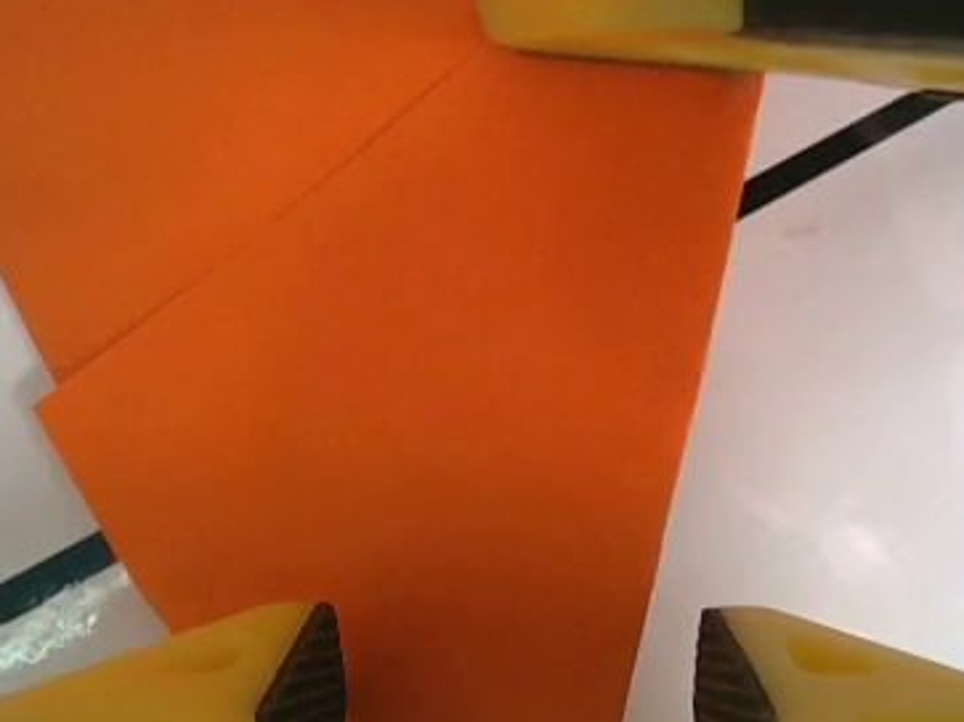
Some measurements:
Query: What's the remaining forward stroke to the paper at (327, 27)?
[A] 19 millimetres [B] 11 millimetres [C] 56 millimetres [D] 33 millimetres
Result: C
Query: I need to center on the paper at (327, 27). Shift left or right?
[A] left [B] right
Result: A
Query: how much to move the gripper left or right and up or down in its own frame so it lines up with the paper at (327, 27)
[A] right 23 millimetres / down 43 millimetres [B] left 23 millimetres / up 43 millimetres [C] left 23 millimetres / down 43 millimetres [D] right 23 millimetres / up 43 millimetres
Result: B
